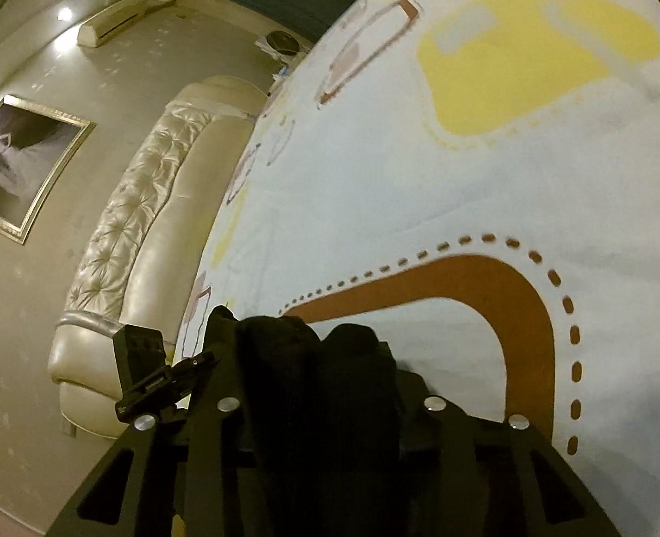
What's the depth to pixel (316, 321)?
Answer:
7.8 inches
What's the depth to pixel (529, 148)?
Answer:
3.8 inches
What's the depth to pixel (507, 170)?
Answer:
4.2 inches
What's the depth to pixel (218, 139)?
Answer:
50.3 inches
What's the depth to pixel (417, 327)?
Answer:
4.9 inches
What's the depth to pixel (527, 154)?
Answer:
3.9 inches
